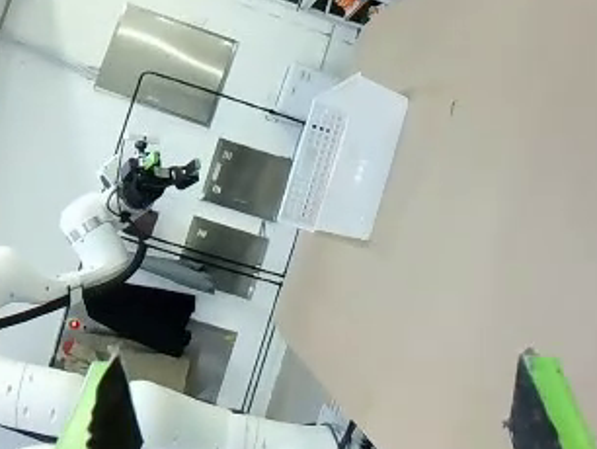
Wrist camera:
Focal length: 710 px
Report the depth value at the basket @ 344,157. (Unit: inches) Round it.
34in
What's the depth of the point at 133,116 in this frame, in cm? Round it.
419cm
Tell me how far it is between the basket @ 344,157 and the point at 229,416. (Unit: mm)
488mm
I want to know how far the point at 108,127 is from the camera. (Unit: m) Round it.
4.16m
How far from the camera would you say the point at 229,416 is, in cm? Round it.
110cm
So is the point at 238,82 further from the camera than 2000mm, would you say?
yes
